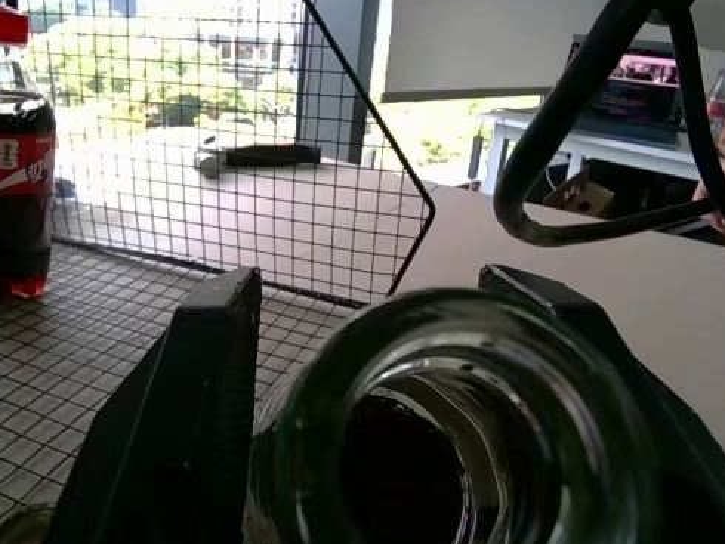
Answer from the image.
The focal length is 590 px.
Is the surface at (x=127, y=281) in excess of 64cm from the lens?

no

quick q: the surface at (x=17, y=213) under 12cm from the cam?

no

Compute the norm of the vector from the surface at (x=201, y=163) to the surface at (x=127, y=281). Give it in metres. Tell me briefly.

Straight-line distance, the surface at (x=201, y=163) to the surface at (x=127, y=281): 0.264m.

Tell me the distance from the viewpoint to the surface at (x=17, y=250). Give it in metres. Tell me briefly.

In this image, the depth of the surface at (x=17, y=250) is roughly 0.297m.

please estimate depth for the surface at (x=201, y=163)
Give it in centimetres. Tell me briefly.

Looking through the camera, the surface at (x=201, y=163) is about 58.7cm away.

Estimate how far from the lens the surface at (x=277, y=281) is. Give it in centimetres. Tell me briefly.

The camera is separated from the surface at (x=277, y=281) by 37.0cm.

